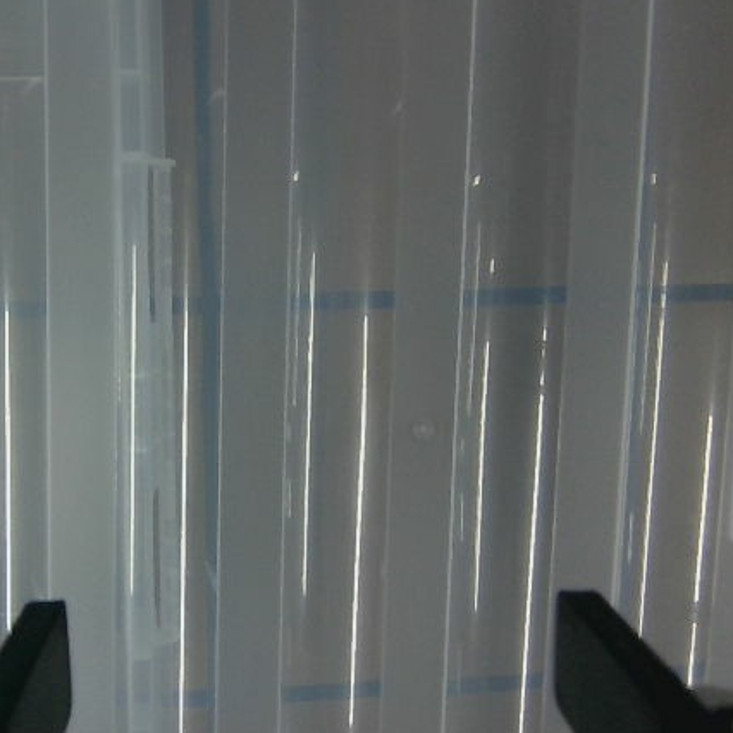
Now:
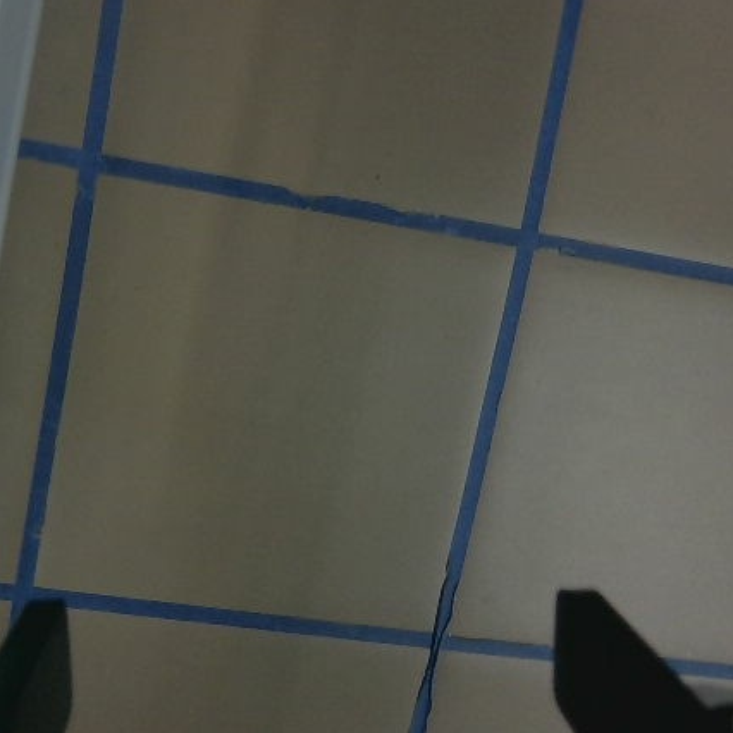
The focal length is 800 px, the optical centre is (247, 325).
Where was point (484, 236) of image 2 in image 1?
out of view
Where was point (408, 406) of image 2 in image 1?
out of view
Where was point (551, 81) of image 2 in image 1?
out of view
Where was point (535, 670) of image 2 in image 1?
out of view
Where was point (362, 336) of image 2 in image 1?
out of view
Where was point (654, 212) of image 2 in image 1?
out of view
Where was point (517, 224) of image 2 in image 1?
out of view
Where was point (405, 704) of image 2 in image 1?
out of view
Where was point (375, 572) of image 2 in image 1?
out of view
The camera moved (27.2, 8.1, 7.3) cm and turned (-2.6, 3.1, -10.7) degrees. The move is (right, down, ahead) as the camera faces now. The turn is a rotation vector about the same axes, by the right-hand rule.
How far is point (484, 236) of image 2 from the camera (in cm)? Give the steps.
Same point in image 1: out of view, so can't triangulate
Depth ≈ 43.0 cm
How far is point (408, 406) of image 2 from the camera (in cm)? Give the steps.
Same point in image 1: out of view, so can't triangulate
Depth ≈ 44.3 cm
